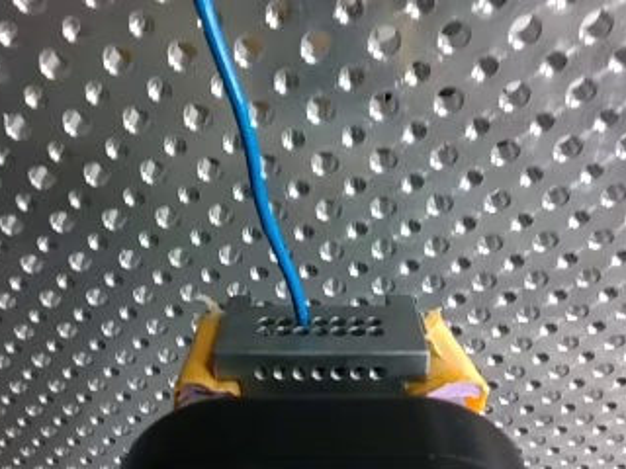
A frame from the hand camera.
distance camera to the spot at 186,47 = 179 mm
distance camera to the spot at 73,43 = 178 mm
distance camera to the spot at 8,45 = 179 mm
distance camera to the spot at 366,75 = 183 mm
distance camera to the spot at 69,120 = 195 mm
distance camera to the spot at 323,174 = 207 mm
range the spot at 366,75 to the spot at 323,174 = 39 mm
